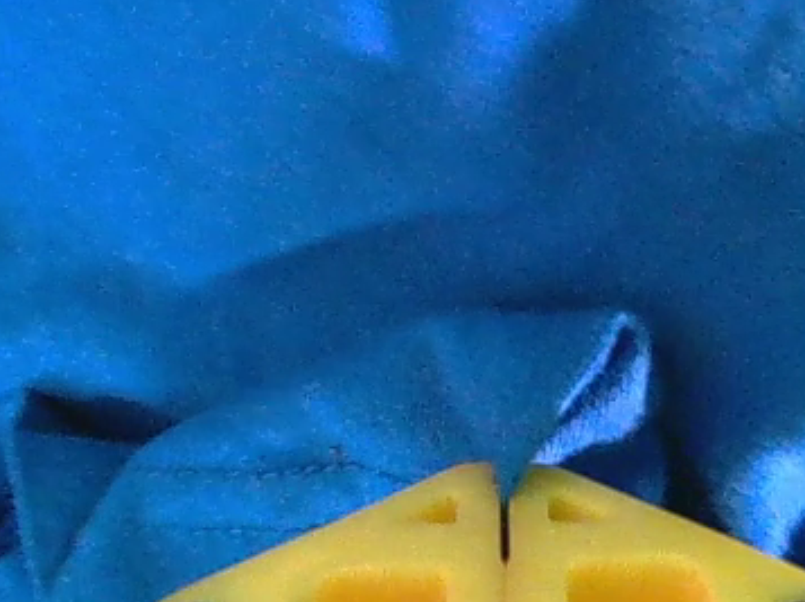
What is the remaining forward travel for the fingers to reach the blue cloth near <334, 34>? Use a full sentence.
Looking down the gripper's axis, the fingertips are behind the blue cloth near <334, 34> by 3.2 centimeters.
What direction, left or right, puts the gripper in line with the blue cloth near <334, 34>? Use a full sentence.
Relative to my fingers, the blue cloth near <334, 34> is on my left.
up or down in the picture so the gripper points at the blue cloth near <334, 34>
Use a full sentence.
To point straight at the blue cloth near <334, 34>, the robot's hand shifts in its camera picture up.
